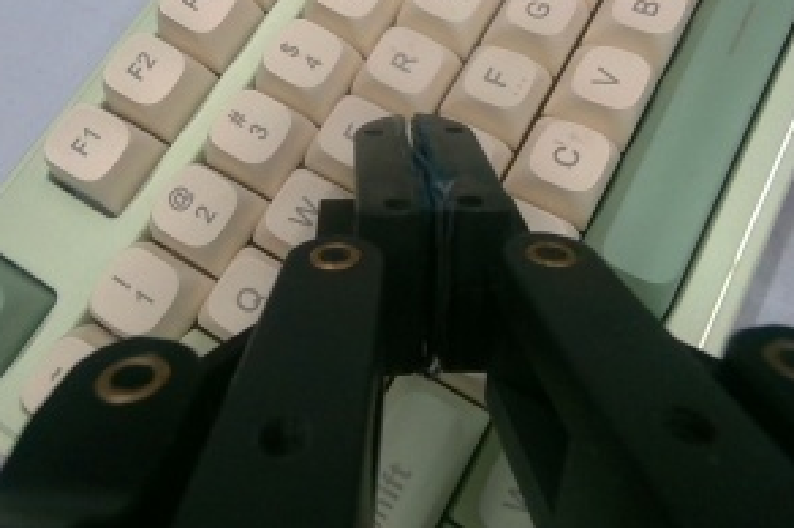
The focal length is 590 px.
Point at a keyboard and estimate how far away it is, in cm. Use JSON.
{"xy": [613, 17], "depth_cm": 12.0}
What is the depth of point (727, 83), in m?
0.112
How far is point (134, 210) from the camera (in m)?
0.121
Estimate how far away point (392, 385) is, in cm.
9.6
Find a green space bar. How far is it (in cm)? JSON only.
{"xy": [643, 235], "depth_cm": 10.5}
